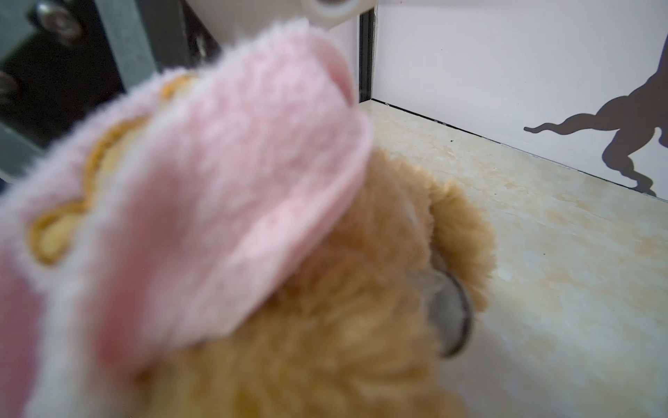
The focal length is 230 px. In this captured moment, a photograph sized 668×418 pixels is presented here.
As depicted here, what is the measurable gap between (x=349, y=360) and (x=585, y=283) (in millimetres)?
346

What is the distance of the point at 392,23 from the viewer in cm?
63.9

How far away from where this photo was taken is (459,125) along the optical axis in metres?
0.58

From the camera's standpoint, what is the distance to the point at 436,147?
48.8 cm

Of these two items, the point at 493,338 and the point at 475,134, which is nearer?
the point at 493,338

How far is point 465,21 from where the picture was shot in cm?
49.7

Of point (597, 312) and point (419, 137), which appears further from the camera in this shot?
point (419, 137)

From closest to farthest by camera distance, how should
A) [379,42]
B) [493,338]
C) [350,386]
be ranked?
[350,386] → [493,338] → [379,42]

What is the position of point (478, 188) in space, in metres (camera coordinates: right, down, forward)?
(0.252, -0.016, 0.381)

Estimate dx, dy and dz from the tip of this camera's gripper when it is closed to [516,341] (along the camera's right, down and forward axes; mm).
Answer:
(178, 73, 120)

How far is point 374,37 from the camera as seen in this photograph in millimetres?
699

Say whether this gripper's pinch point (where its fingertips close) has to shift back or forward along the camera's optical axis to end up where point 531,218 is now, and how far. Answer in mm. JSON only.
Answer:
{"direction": "forward", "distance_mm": 228}

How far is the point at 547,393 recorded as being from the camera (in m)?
0.19

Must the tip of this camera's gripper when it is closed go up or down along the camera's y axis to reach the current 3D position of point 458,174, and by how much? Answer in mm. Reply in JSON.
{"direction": "up", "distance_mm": 90}

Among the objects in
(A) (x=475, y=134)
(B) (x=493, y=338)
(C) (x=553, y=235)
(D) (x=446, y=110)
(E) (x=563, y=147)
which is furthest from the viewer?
(D) (x=446, y=110)

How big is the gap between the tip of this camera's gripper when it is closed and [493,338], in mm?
214

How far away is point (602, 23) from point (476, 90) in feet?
0.62

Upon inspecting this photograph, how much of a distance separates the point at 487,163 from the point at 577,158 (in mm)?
148

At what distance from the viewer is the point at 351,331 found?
0.05 meters

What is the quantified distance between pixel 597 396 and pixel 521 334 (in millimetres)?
52

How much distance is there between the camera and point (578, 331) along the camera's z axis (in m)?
0.22

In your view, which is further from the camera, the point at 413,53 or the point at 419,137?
the point at 413,53

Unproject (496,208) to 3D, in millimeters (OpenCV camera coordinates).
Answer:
(254, 14, 343)

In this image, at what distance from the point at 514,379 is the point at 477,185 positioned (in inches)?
10.48

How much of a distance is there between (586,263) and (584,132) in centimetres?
27.0

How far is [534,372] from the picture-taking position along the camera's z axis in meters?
0.20

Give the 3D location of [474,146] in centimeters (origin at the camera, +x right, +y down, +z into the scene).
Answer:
(30.8, -9.9, 47.9)
